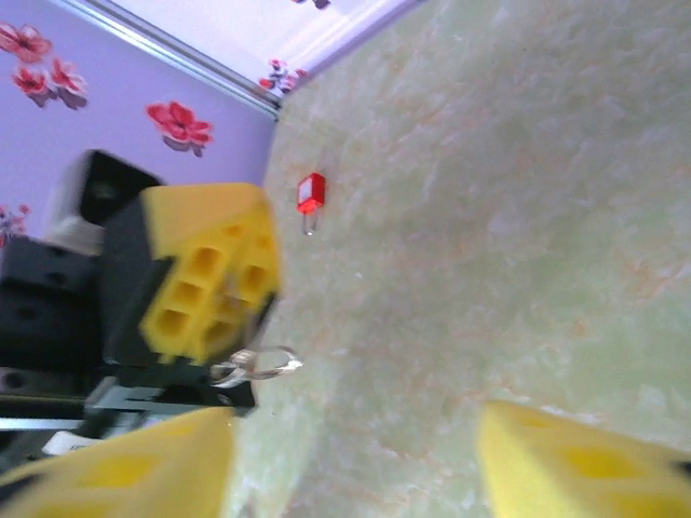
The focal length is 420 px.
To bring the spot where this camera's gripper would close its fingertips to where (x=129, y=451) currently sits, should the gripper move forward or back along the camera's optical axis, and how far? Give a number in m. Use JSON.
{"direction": "back", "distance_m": 0.021}

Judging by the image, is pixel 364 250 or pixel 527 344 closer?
pixel 527 344

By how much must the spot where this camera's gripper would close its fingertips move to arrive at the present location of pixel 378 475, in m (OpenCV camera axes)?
(0.025, 0.157, 0.283)

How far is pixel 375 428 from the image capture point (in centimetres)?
39.3

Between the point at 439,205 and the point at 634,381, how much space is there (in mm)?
218

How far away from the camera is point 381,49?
22.24 inches

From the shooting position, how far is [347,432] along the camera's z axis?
0.42 m

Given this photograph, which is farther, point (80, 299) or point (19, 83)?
point (19, 83)

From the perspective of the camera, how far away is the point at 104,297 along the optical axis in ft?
0.47

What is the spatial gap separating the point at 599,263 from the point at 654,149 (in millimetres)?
82

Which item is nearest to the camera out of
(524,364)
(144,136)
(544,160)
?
(524,364)

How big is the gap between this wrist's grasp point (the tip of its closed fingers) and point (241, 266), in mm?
75

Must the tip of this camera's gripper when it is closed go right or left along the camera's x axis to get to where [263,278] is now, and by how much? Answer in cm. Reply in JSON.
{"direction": "left", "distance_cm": 3.3}

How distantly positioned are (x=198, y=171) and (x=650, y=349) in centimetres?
73.1

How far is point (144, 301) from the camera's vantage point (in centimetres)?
13.0

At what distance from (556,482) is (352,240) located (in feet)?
1.45

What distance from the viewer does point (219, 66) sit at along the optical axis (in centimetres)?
77.8

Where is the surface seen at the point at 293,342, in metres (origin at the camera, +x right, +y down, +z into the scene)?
(-0.071, 0.106, 0.537)

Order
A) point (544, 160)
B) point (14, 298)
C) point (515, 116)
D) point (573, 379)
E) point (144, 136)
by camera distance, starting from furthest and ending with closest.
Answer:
point (144, 136)
point (515, 116)
point (544, 160)
point (573, 379)
point (14, 298)

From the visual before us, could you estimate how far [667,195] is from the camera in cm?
25.9

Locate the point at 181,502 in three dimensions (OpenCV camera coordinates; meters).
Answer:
(-0.028, 0.040, 0.069)

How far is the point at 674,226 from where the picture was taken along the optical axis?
0.829 feet

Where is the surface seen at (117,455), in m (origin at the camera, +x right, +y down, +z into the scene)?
(-0.040, 0.034, 0.072)

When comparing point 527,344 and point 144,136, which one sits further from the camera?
point 144,136

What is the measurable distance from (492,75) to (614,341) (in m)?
0.27

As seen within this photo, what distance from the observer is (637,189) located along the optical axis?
0.897 feet

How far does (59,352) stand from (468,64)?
429mm
